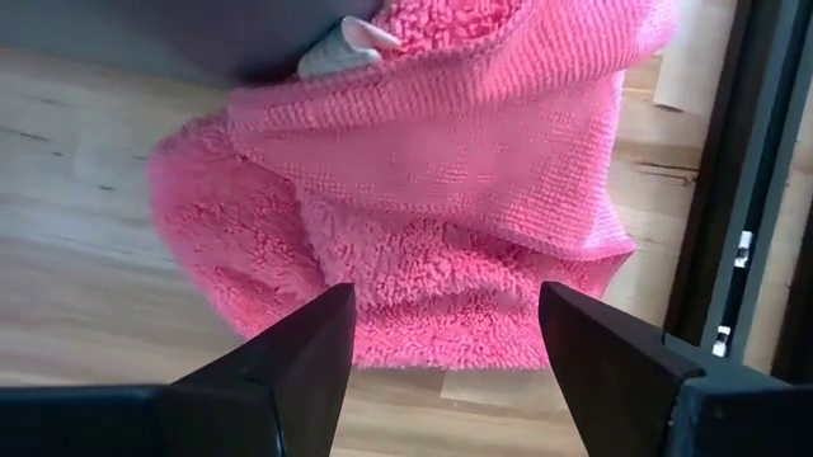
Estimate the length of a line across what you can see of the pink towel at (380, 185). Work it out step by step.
True size ≈ 14.8 cm
Edges: (150, 185), (605, 185)
Size in pixels = 605 - 150 = 455 px
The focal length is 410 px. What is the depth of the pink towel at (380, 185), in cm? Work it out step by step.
Depth = focal length * true size / size in pixels = 410 * 14.8 / 455 = 13.3 cm
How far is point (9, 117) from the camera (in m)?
0.144
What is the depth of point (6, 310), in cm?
14.8
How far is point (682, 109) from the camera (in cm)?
16.8
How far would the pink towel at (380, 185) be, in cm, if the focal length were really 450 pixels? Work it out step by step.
Depth = focal length * true size / size in pixels = 450 * 14.8 / 455 = 14.6 cm
